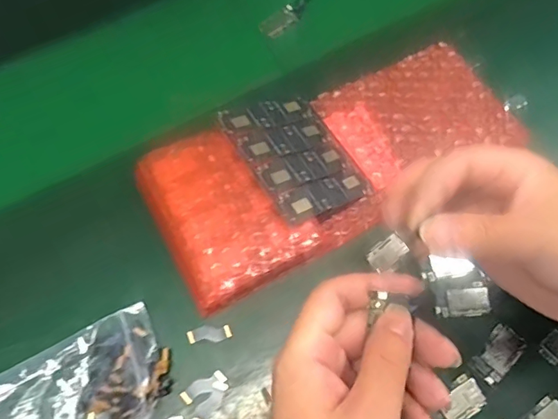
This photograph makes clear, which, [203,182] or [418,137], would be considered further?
[418,137]

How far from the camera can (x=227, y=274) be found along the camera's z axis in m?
0.301

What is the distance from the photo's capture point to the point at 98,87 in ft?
4.023

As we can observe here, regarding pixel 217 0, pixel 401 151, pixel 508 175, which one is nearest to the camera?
pixel 508 175

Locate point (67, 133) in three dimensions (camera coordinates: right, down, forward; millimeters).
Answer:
(-528, -189, 1243)

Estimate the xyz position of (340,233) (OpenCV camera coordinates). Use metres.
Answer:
(0.044, 0.017, 0.340)

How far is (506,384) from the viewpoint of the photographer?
300mm

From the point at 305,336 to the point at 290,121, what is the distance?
0.633ft

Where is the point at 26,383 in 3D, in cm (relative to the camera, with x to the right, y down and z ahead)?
(-15.4, 10.6, 30.5)

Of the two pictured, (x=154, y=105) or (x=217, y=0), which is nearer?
(x=217, y=0)

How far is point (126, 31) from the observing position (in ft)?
3.697

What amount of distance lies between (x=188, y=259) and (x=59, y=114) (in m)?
1.073

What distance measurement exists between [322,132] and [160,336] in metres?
0.183

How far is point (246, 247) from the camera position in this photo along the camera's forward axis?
1.014 ft

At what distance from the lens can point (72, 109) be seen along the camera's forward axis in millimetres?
1240

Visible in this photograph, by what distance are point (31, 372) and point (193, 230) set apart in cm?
13.0

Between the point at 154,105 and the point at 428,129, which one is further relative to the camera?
the point at 154,105

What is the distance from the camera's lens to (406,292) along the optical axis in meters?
0.224

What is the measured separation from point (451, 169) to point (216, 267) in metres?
0.157

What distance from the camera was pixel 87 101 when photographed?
4.096 feet

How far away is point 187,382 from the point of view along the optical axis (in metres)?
0.306

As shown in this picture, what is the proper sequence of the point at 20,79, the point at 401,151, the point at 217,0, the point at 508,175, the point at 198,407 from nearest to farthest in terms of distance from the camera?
the point at 508,175, the point at 198,407, the point at 401,151, the point at 217,0, the point at 20,79

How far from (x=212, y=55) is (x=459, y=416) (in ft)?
3.248
